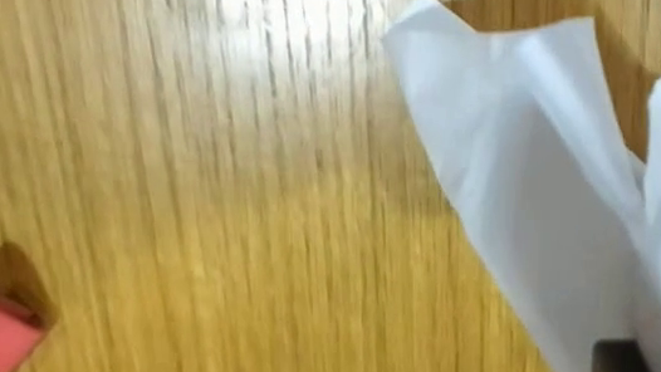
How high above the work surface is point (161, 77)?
roughly 0.0 inches
